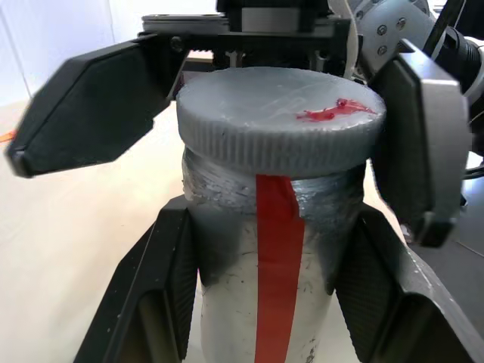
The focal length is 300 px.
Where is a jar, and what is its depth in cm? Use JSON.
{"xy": [260, 302], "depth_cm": 7.3}
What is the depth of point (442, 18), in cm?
16.8
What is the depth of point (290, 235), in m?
0.063
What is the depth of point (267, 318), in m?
0.076
